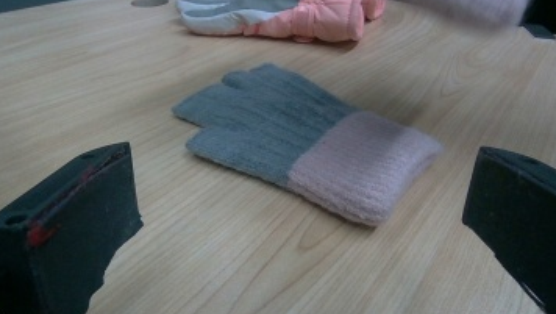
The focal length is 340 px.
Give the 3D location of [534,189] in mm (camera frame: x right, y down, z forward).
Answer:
(54, 7, 73)

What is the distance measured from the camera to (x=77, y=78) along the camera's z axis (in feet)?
0.886

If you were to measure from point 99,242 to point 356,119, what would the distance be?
16.2cm

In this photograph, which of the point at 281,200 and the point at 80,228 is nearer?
the point at 80,228

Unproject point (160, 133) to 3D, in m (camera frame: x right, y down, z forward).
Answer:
(-0.076, -0.015, 0.216)

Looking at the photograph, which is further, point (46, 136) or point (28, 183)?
point (46, 136)

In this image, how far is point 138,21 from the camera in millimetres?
386

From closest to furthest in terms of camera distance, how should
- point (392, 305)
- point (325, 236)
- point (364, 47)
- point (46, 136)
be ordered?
point (392, 305) < point (325, 236) < point (46, 136) < point (364, 47)

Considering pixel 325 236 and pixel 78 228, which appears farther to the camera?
pixel 325 236

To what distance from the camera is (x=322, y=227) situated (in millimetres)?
163

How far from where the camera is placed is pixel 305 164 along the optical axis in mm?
175

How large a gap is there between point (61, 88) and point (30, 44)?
115 millimetres

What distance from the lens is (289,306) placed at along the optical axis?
0.132 m

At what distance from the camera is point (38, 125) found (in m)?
0.217

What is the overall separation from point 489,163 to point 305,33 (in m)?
0.280

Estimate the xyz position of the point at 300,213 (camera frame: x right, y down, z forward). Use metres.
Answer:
(0.011, 0.028, 0.169)

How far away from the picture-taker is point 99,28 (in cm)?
36.1

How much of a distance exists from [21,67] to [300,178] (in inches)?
10.78

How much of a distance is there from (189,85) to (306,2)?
14.9 cm

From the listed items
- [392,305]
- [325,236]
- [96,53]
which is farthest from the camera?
[96,53]

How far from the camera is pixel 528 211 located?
0.075 m

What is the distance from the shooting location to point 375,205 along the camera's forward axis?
5.95 inches
